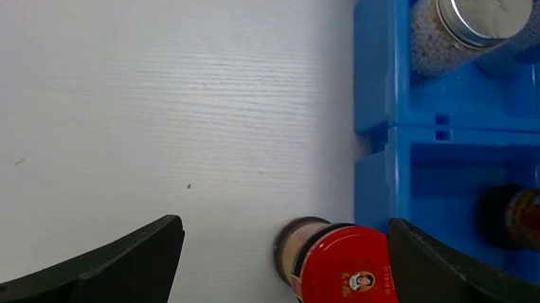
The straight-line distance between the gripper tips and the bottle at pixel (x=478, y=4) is 18 cm.
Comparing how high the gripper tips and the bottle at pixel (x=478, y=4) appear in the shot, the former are lower.
